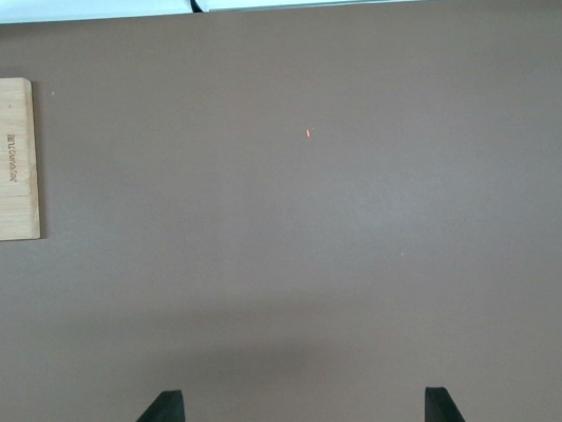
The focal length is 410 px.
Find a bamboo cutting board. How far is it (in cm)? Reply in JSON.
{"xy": [14, 152], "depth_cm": 60.7}
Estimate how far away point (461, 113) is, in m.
0.62
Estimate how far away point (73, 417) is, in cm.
62.6
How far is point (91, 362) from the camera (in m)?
0.62
